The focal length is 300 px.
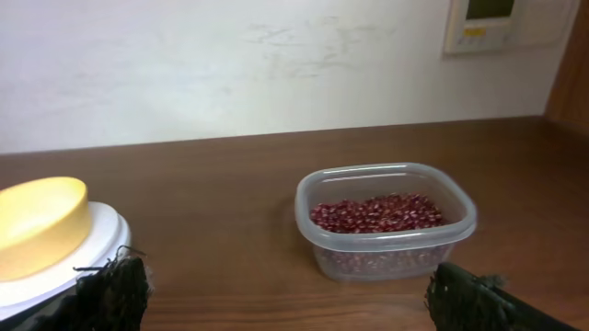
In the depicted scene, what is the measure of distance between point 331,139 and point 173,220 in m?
0.33

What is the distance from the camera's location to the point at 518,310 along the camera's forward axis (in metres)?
0.06

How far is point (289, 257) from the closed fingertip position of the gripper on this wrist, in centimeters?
24.1

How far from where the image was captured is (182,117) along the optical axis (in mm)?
600

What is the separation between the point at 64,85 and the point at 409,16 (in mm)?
650

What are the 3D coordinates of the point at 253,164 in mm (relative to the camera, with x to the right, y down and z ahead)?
(-66, -2, 514)

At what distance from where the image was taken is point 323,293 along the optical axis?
0.28 m

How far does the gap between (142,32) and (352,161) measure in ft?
1.41

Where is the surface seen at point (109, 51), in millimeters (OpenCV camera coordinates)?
(-328, -204, 533)

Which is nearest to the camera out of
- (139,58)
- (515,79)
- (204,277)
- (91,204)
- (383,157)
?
(204,277)

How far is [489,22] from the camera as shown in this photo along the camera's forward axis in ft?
1.75

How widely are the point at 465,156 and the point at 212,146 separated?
45.6cm

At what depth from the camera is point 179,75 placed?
560mm

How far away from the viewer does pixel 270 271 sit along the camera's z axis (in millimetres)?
311

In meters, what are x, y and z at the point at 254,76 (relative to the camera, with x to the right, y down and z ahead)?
(-0.071, -0.168, 0.568)

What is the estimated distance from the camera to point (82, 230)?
0.992 ft

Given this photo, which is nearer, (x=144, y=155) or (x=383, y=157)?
(x=383, y=157)

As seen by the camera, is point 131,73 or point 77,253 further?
point 131,73

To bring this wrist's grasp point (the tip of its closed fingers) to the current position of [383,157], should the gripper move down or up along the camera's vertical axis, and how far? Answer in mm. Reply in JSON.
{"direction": "up", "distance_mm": 48}

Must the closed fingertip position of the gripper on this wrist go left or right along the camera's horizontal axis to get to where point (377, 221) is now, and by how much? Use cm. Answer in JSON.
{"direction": "right", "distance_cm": 8.7}

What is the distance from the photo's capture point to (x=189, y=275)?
31.2 cm

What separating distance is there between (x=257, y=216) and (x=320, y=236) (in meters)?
0.16

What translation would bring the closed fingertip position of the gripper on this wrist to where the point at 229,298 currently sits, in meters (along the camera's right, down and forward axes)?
(-0.060, 0.093, 0.190)

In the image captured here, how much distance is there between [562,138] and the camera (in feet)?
1.76

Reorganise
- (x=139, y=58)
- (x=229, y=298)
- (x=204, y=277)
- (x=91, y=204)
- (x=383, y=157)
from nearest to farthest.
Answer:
(x=229, y=298), (x=204, y=277), (x=91, y=204), (x=383, y=157), (x=139, y=58)

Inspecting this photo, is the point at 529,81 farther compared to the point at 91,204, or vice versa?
the point at 529,81

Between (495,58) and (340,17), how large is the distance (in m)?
0.32
